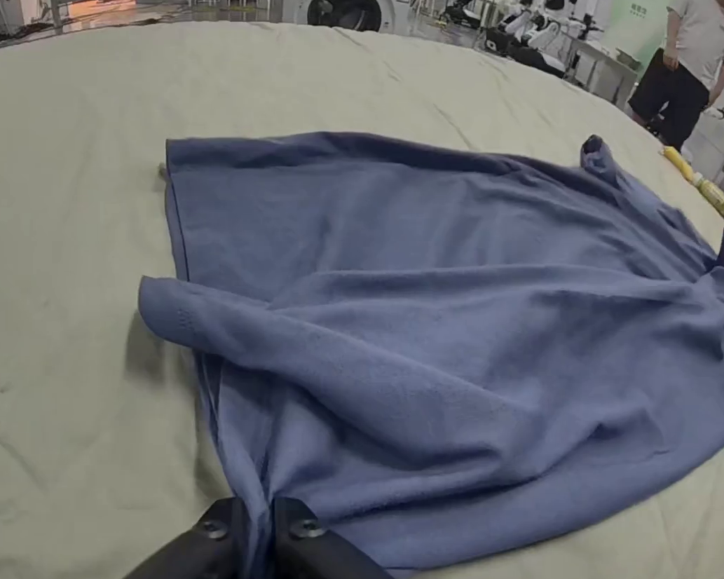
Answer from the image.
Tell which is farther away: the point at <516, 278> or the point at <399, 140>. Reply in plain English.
The point at <399, 140> is more distant.

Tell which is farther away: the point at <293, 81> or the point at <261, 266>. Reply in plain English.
The point at <293, 81> is more distant.

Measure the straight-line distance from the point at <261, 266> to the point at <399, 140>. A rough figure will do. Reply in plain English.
Looks like 18 centimeters.

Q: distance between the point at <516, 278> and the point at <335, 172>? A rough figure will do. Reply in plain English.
Straight line: 15 centimeters.

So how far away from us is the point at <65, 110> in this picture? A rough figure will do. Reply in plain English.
The camera is 30 centimeters from the point at <65, 110>.

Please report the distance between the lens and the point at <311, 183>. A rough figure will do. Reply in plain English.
Maybe 27 centimeters.

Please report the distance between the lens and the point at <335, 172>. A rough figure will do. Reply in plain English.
29 centimeters or so.

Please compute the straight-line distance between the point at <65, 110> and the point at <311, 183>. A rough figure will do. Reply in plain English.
I get 29 centimeters.

